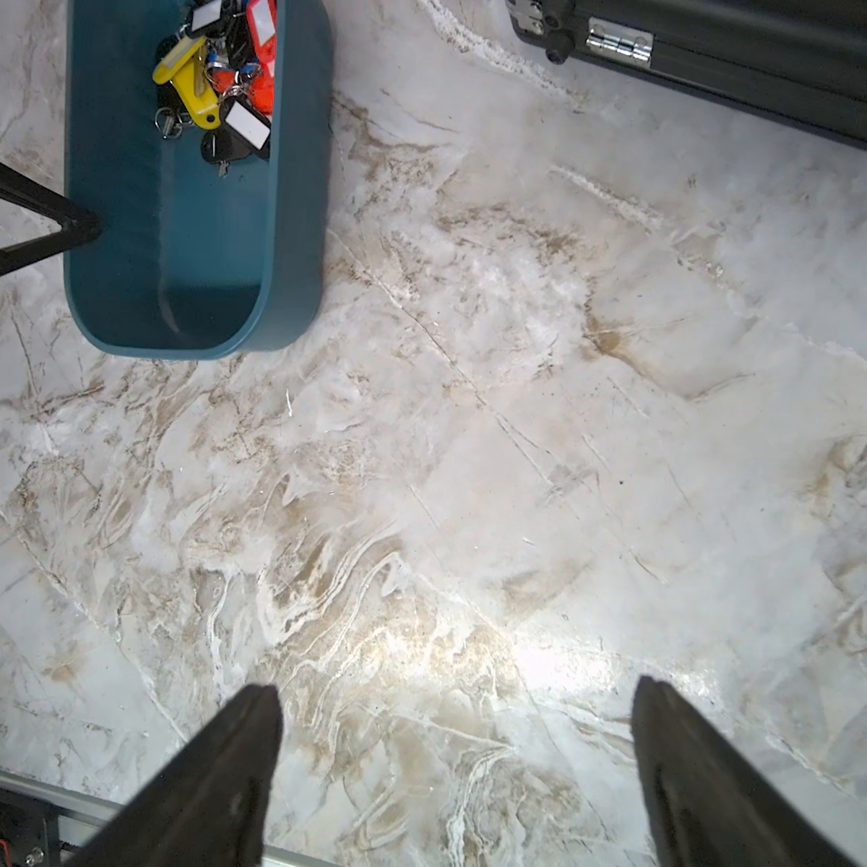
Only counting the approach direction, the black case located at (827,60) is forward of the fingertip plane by 0.17m.
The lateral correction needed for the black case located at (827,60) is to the right.
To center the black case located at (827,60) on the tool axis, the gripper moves 0.15m to the right and 0.12m up.
